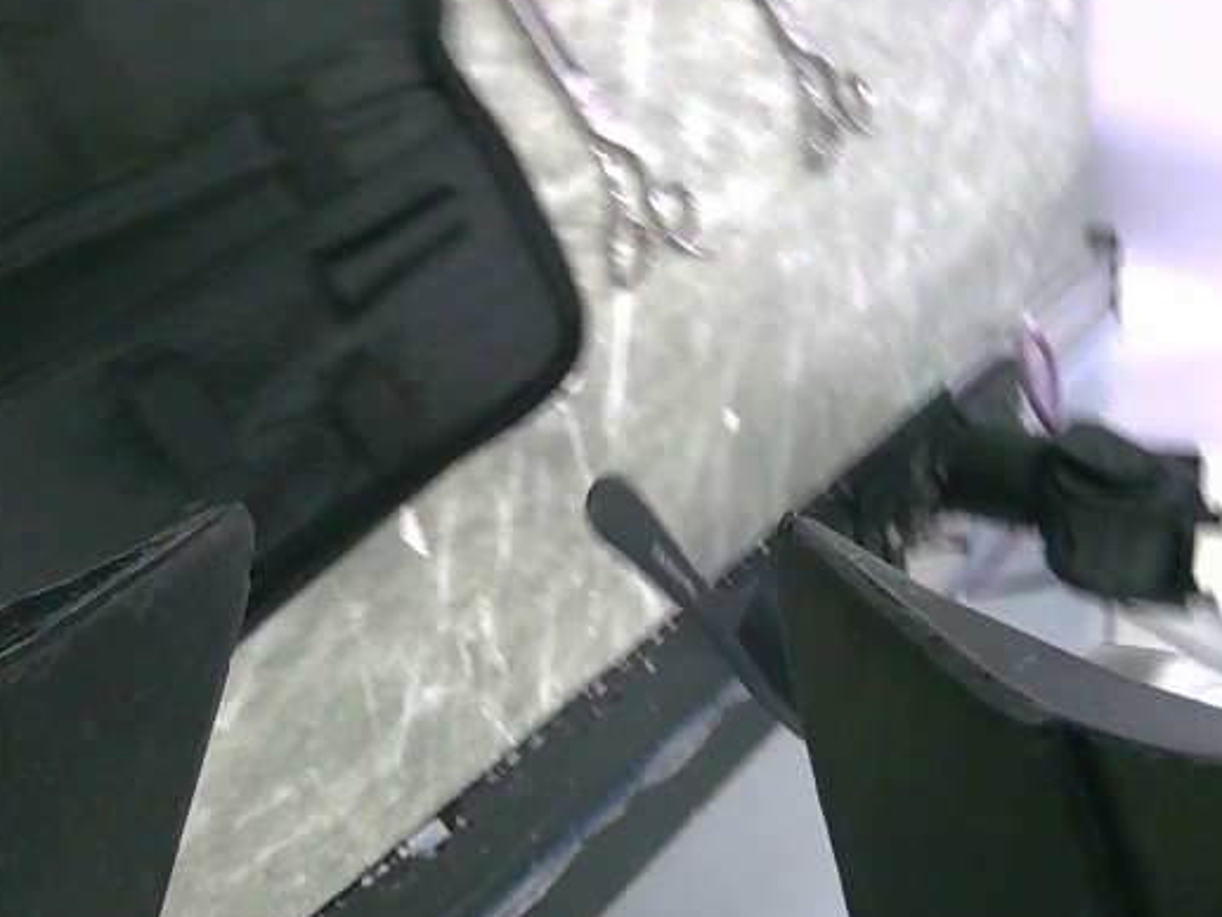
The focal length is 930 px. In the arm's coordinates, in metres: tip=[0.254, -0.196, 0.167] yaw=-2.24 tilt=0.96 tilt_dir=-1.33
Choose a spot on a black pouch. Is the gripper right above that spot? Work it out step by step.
Black pouch: at (169, 230)
Spot straight below the gripper: (192, 417)
Offset right in the image ≈ -0.001 m
Offset up in the image ≈ 0.050 m
Image right, in the arm's axes = (cos(yaw), sin(yaw)) = (cos(-2.24), sin(-2.24)) = (-0.620, -0.784)
Image up, in the arm's axes = (-sin(yaw), cos(yaw)) = (0.784, -0.620)
Move = offset right × image right + offset up × image up = -0.001 × (-0.620, -0.784) + 0.050 × (0.784, -0.620) = (0.040, -0.030) m
Target = tip + move = (0.254, -0.196) + (0.040, -0.030) = (0.294, -0.226) m
Distance to move = √(0.040² + (-0.030)²) = 0.050 m
Lined up (within 0.02 m)? 0.050 ≥ 0.02, so no
